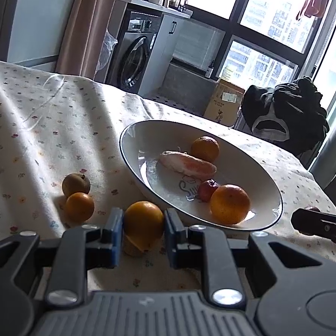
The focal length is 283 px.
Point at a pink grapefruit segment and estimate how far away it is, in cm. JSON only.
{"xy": [188, 163], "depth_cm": 33.5}
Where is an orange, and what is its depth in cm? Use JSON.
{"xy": [144, 222], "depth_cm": 12.7}
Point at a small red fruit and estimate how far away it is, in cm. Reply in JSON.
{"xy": [208, 190], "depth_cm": 30.4}
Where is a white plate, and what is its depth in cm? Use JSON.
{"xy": [127, 144], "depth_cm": 30.8}
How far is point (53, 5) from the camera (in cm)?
96.9
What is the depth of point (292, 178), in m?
0.45
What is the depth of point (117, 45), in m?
1.61
